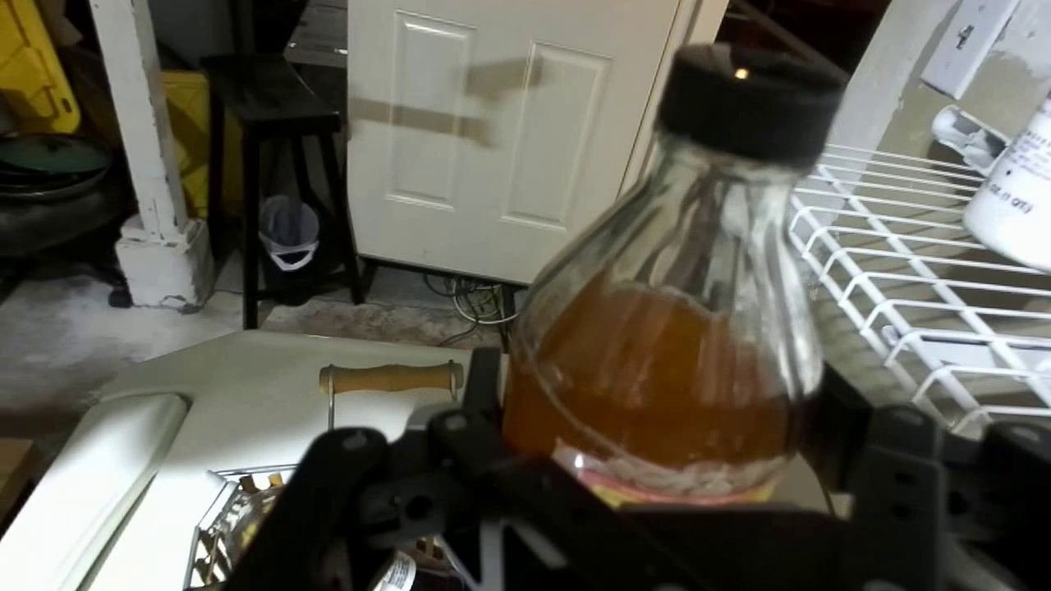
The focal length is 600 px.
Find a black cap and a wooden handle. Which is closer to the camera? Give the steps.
Black cap: at (750, 101), depth ≈ 10.6 cm
Wooden handle: at (388, 378), depth ≈ 45.6 cm
Comparison: 10.6 < 45.6
Closer to the camera: black cap
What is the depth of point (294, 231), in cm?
196.0
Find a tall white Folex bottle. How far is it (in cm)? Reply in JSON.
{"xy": [1008, 210], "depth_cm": 39.7}
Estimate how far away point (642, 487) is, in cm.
12.2
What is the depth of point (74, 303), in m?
1.81
